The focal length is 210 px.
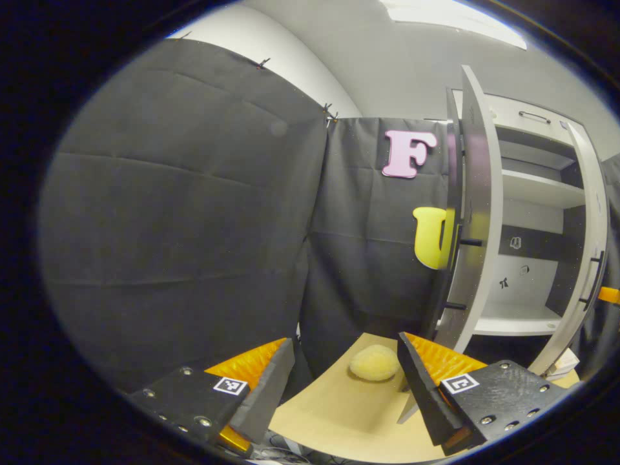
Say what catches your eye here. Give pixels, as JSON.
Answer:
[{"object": "wooden table", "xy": [345, 420]}, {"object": "white cabinet", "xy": [532, 194]}]

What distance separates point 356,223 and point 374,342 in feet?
2.233

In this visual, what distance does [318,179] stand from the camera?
3.536 ft

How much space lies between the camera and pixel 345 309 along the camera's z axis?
3.205ft

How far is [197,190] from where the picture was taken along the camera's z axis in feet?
1.958

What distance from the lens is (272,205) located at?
33.75 inches

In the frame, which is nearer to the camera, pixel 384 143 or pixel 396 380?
pixel 396 380

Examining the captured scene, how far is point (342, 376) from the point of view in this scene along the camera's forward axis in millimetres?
578

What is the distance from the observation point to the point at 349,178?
103.2 centimetres

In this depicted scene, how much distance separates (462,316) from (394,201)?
0.818 meters

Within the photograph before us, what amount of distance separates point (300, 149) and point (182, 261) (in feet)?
2.607

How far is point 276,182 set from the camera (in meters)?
0.866

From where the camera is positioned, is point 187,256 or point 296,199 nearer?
point 187,256

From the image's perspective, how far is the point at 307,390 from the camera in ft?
1.629

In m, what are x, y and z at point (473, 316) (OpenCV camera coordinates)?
(0.192, 0.116, 0.170)

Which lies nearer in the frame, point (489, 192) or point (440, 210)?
point (489, 192)

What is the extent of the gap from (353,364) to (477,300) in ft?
2.018

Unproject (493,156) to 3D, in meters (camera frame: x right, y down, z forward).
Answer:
(0.213, -0.107, 0.157)
